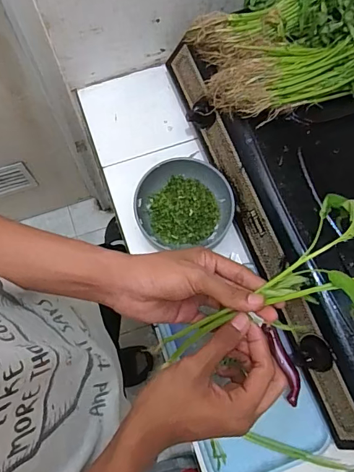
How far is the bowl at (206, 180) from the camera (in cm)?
68.8
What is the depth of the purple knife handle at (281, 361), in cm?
63.5
